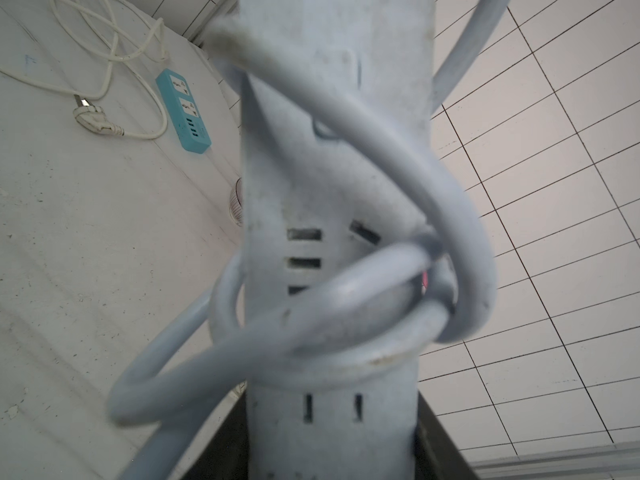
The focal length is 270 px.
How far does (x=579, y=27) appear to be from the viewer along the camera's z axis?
0.43m

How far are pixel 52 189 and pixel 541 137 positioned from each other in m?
0.74

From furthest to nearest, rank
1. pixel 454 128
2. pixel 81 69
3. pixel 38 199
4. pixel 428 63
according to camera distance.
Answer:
pixel 454 128
pixel 81 69
pixel 38 199
pixel 428 63

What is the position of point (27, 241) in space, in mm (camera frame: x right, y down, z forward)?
(-310, 1, 297)

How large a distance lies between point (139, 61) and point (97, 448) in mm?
591

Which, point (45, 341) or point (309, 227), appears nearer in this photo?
point (309, 227)

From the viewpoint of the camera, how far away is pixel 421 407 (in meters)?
0.08

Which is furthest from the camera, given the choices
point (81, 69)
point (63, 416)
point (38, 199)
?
point (81, 69)

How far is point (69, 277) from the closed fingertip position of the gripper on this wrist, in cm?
35.9

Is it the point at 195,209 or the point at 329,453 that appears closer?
the point at 329,453

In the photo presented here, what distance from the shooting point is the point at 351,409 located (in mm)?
72

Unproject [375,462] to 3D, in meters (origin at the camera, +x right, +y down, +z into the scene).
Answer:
(0.015, 0.057, 0.073)

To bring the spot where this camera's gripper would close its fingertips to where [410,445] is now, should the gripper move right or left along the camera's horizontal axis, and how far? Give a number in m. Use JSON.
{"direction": "right", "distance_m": 0.021}

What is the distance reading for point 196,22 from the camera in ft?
2.36

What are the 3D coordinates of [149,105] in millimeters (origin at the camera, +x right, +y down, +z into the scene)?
(-315, -233, 510)

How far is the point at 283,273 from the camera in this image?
0.228 feet

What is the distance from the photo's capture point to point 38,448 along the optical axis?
0.24 m

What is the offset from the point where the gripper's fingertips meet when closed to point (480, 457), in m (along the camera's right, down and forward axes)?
(0.327, 0.367, 0.445)

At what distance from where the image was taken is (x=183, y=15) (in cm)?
69.4

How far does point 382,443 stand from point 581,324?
1.957 ft

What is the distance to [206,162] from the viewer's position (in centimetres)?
57.3

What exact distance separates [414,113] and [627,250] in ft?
2.00

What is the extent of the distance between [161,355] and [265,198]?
0.185 ft

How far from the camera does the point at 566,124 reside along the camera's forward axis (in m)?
0.45

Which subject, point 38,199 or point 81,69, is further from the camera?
point 81,69

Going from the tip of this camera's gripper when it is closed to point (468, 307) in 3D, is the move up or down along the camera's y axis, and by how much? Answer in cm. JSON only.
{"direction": "up", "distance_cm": 3.6}

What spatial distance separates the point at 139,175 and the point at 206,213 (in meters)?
0.12
